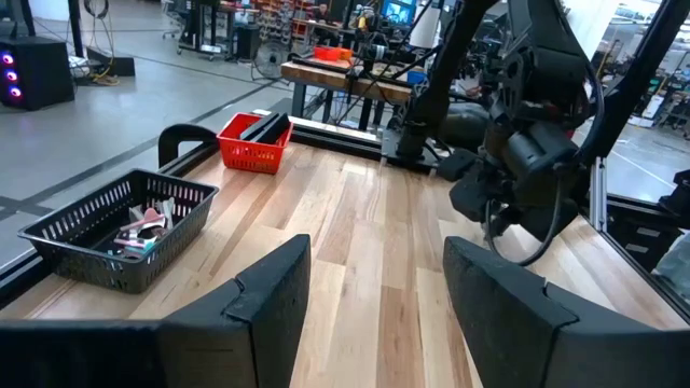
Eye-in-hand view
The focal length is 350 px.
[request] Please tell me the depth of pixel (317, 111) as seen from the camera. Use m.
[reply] approx. 2.80 metres
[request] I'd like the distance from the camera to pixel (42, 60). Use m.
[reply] approx. 2.69 metres
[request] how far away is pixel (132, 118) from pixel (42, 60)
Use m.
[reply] approx. 0.74 metres
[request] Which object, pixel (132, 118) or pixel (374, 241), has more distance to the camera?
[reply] pixel (132, 118)
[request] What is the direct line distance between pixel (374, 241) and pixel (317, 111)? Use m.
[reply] approx. 2.45 metres
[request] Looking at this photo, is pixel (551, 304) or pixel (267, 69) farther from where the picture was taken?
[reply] pixel (267, 69)
